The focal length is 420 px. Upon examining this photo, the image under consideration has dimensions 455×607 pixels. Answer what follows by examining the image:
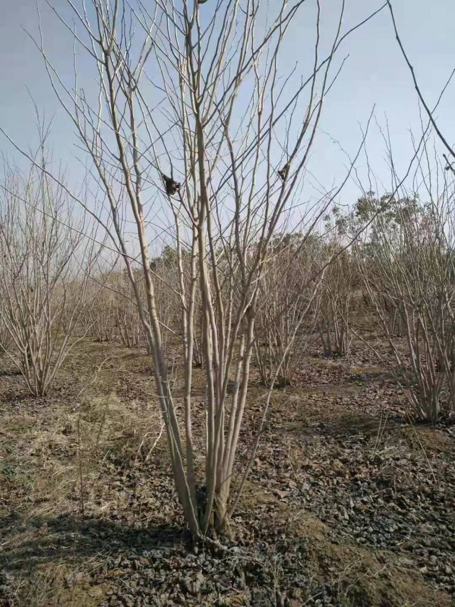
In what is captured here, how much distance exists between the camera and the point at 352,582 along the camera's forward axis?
5.17 ft

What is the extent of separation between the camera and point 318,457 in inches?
108

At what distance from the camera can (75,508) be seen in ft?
7.18

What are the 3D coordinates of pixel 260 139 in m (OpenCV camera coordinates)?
(0.13, -0.66, 1.71)

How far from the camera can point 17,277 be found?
4.18 metres

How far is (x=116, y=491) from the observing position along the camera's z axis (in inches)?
93.2

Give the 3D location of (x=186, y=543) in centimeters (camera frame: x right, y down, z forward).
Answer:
(-18, 102, 181)

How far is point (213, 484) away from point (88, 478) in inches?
44.3

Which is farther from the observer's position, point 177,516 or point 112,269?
point 112,269

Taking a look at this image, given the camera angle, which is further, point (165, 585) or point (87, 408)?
point (87, 408)

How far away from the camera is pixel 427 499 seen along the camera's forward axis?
7.18 ft

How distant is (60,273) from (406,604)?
3.86m

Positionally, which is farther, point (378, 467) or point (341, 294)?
point (341, 294)

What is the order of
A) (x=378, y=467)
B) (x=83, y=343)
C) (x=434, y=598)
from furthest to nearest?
(x=83, y=343) → (x=378, y=467) → (x=434, y=598)

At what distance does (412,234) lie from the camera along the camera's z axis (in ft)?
10.3

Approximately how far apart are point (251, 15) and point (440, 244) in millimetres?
2045

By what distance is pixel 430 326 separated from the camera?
134 inches

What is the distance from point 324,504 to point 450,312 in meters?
1.36

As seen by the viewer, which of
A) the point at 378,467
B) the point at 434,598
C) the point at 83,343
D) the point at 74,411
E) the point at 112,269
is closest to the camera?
the point at 434,598

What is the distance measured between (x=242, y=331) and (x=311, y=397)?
2358mm

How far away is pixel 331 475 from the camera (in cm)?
248

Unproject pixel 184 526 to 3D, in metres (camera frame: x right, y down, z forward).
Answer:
(-0.19, 1.00, 1.89)

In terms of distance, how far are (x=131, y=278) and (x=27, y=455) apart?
1937 mm
